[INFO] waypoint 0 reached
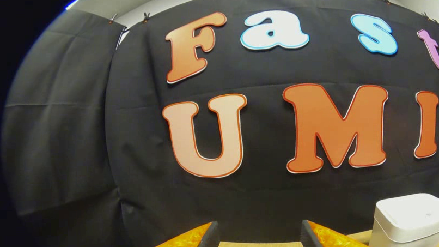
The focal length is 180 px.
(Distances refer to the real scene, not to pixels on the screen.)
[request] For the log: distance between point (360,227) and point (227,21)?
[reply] About 107.3 centimetres.
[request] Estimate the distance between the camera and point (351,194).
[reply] About 39.9 centimetres.
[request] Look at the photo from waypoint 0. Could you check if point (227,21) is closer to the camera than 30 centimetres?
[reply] No.
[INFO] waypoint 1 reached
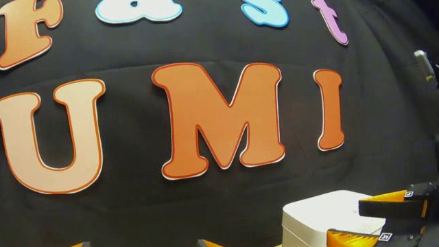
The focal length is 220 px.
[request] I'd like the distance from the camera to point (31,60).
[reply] About 37.9 centimetres.
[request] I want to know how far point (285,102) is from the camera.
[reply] About 62.5 centimetres.
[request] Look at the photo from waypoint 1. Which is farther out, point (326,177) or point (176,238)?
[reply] Point (326,177).
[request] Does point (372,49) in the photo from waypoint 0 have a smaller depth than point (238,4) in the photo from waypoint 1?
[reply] Yes.
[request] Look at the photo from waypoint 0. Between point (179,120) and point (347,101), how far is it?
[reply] About 57.0 centimetres.
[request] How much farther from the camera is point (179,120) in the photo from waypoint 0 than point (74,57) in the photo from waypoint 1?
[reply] 20.9 centimetres.
